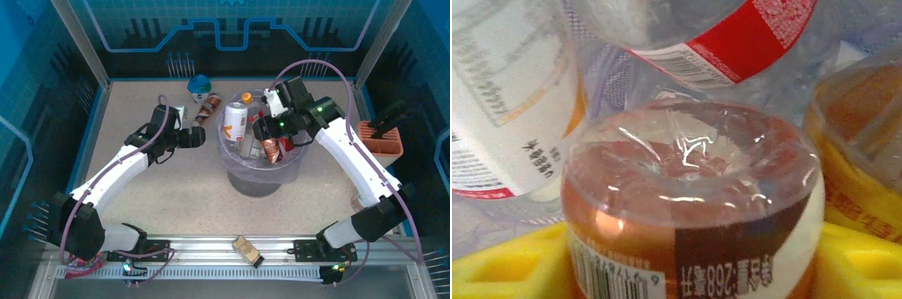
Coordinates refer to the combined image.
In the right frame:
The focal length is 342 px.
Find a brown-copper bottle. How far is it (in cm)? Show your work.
Pixel: (685, 184)
Opposite edges: (563, 208), (823, 208)
Size in pixels = 823 - 563 = 260 px
True size: about 5.3 cm
Distance = focal length * true size / size in pixels = 342 * 5.3 / 260 = 7.0 cm
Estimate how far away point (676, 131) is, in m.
0.081
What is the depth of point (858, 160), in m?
0.076
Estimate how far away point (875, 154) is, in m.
0.075
